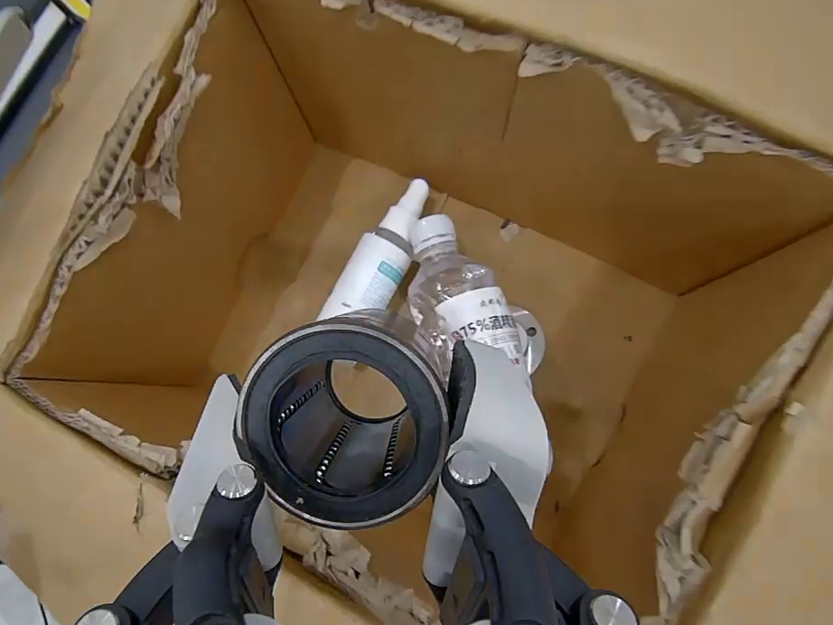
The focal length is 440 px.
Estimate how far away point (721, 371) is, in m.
0.19
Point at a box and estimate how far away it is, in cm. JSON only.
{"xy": [415, 83], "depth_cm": 21.4}
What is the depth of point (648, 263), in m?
0.27
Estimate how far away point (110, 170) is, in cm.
19.9
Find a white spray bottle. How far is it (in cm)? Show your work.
Pixel: (378, 265)
Endpoints: (359, 242), (408, 270)
Span in pixels = sqrt((408 - 359)**2 + (270 - 242)**2) = 56 px
Real span ~ 3.7 cm
Distance from the camera = focal length * real span / span in pixels = 440 * 3.7 / 56 = 29.1 cm
